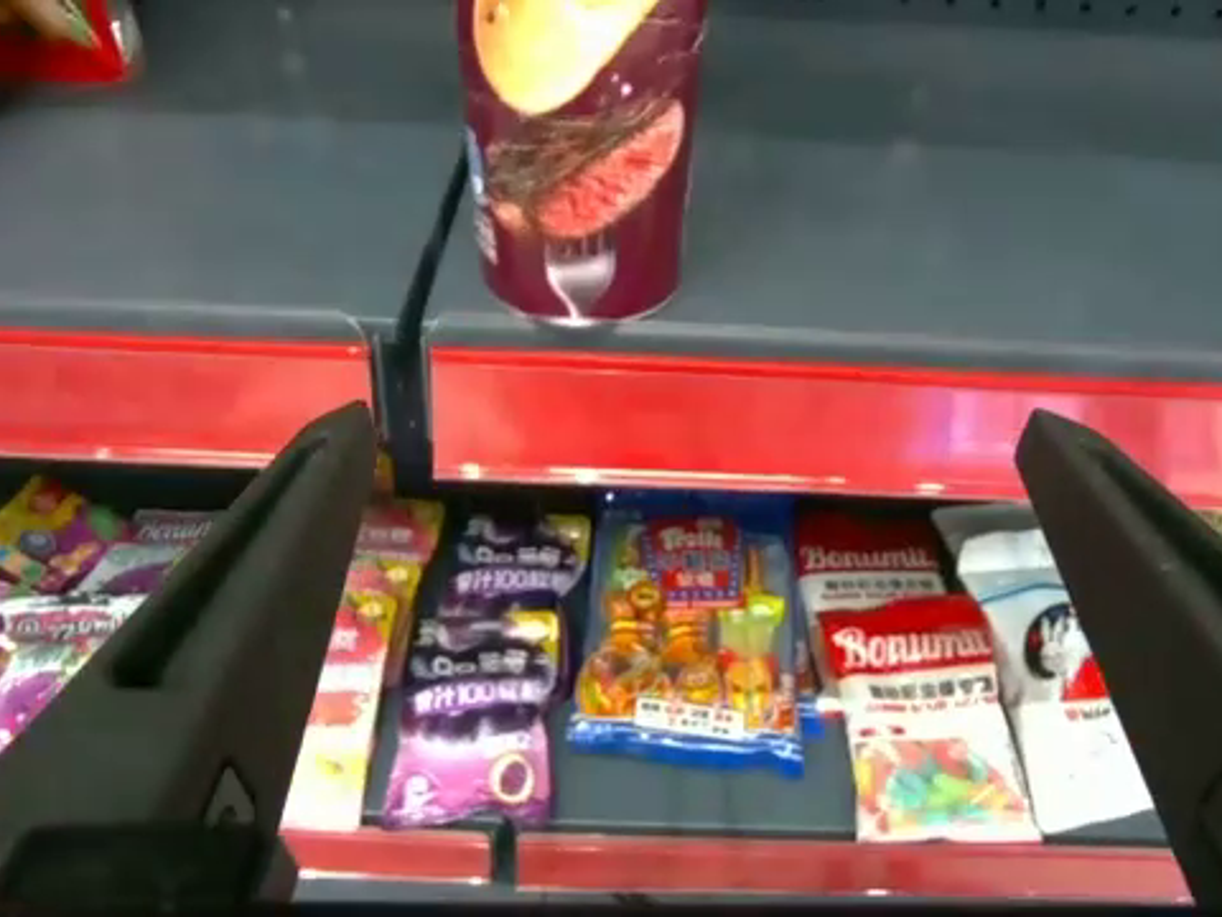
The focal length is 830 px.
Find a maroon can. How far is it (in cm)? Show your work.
Position in the image: (581, 154)
Edges: (472, 161), (688, 161)
Apparent size = 688 - 472 = 216 px
True size ≈ 5.8 cm
Distance from the camera = focal length × true size / apparent size = 830 × 5.8 / 216 = 22.3 cm
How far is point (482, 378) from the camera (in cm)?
23.9
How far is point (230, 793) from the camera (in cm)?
7.9
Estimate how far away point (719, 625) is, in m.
0.61
